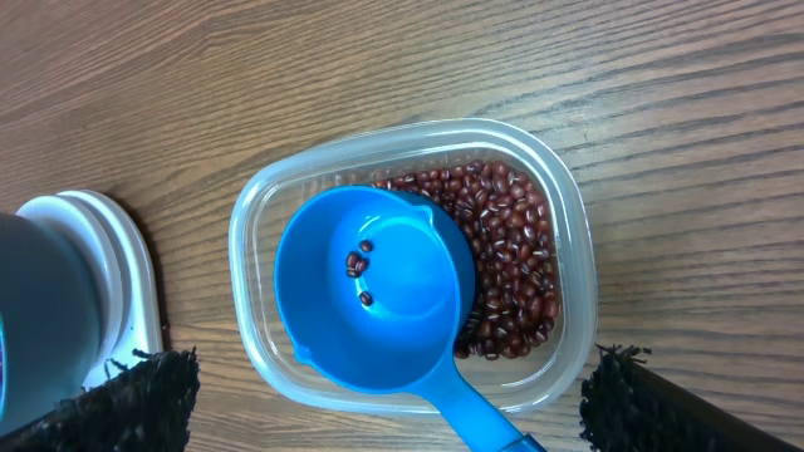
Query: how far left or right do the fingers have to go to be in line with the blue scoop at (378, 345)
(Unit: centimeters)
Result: Just about 1 centimeter to the left.
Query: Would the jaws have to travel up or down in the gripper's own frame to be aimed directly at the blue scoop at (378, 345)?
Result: Move down.
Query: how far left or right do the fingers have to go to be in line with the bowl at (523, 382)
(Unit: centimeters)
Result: Just about 5 centimeters to the right.
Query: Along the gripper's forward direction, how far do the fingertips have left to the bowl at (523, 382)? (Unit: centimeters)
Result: 4 centimeters.
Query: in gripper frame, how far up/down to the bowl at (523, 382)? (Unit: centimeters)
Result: Move the gripper 5 centimeters down.
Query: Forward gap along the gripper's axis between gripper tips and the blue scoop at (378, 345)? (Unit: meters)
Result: That'd be 0.08 meters.
